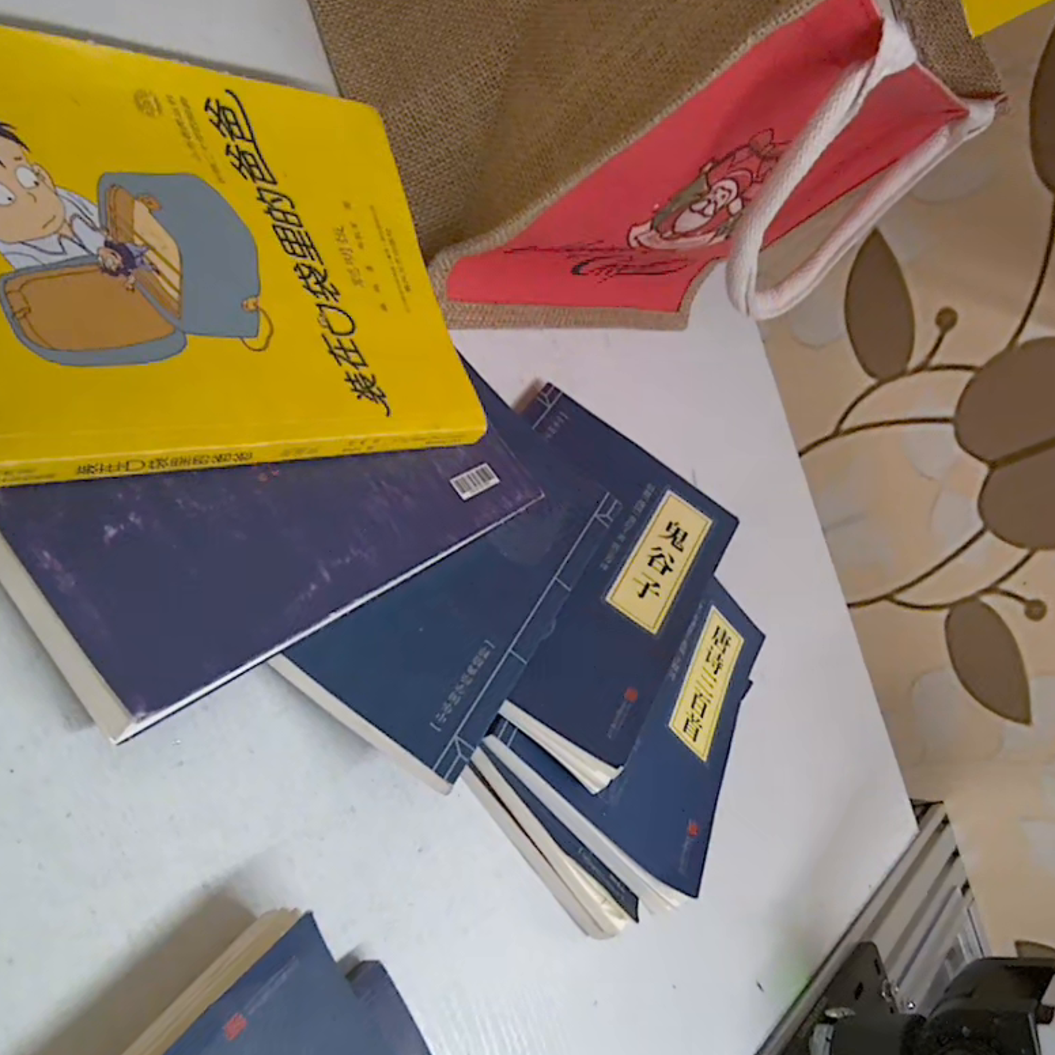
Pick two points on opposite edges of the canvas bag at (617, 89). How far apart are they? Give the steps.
Real size ≈ 34.4 cm
Edge pixels: (340, 89), (1001, 89)
Apparent size = 1001 - 340 = 661 px
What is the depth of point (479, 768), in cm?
40.2
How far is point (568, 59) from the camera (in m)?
0.392
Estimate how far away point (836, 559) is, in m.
0.820
